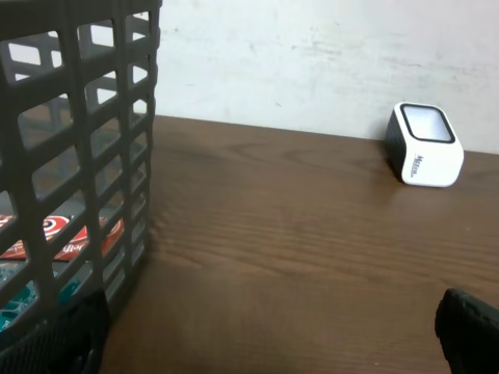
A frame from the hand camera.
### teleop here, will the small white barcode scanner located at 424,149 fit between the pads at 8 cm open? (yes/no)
no

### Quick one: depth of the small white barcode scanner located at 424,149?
47 cm

